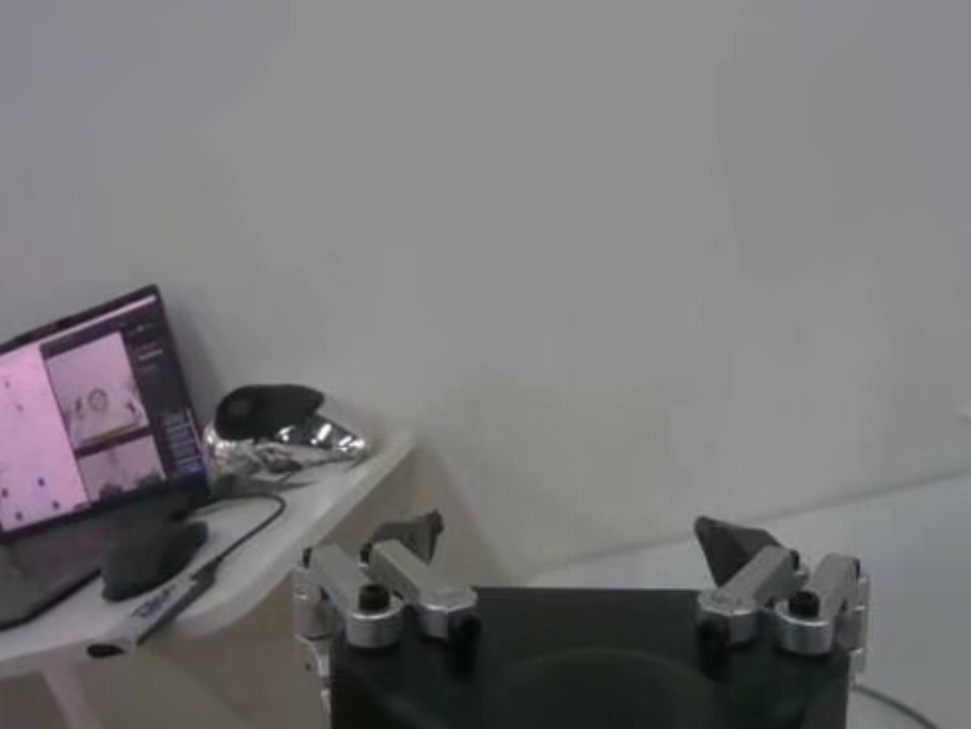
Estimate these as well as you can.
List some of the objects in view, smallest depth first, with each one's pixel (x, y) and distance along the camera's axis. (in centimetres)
- black computer mouse: [139, 561]; 52.2 cm
- black rounded object: [254, 411]; 71.0 cm

